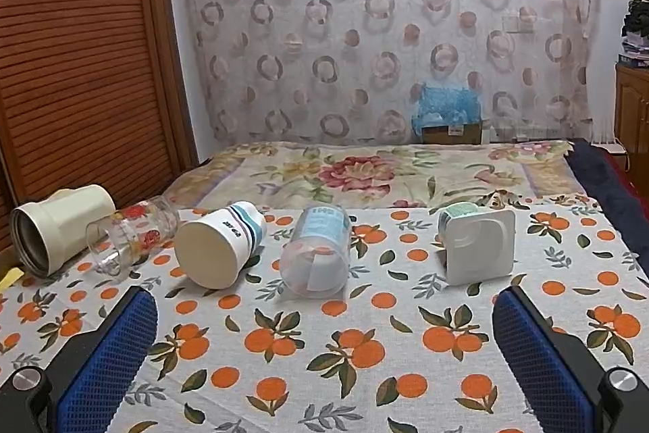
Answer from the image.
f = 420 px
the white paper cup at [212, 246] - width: 89 mm
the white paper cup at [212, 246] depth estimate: 362 mm
